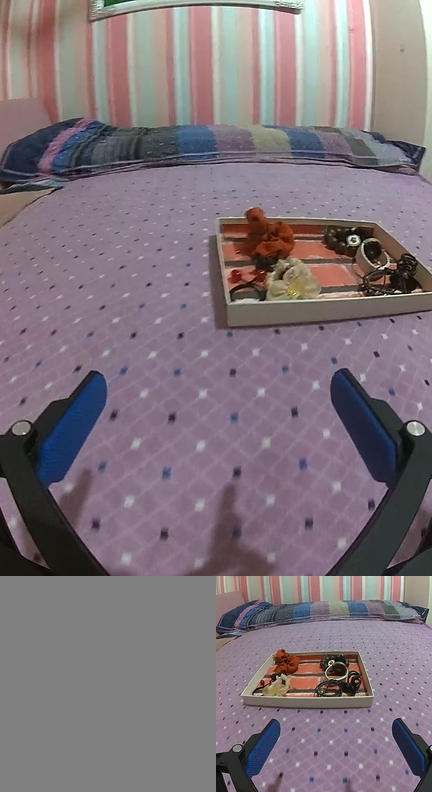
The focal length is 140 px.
Guess how far the scrunchie near (x=287, y=662) is from the lens. Round it. Answer: 45cm.
Give me the range from the camera to the surface at (x=379, y=647). Round it. Answer: 56cm.
Need to know the nearer one: the surface at (x=235, y=636) or the surface at (x=425, y=721). Answer: The surface at (x=425, y=721).
How far is the surface at (x=397, y=590) from me, looking through this camera? Round it. Answer: 128cm.
How far back from the lens is the surface at (x=378, y=584)? Round it. Answer: 128cm.
